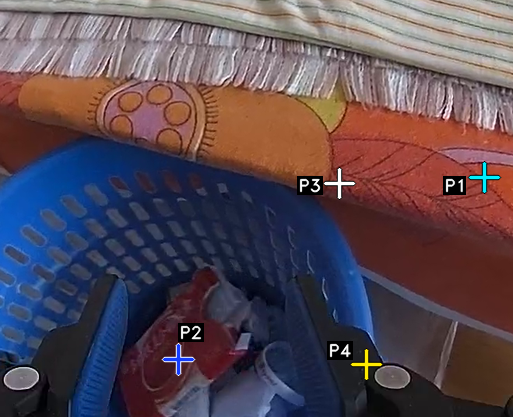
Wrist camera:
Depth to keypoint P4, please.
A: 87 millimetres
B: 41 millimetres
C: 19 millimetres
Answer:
A
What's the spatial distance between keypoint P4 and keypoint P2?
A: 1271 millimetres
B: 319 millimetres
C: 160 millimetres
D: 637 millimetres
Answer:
B
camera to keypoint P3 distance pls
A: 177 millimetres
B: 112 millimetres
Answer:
A
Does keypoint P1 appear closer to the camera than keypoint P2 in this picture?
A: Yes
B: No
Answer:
A
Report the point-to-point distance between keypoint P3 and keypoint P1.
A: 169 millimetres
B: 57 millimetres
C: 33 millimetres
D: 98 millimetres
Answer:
B
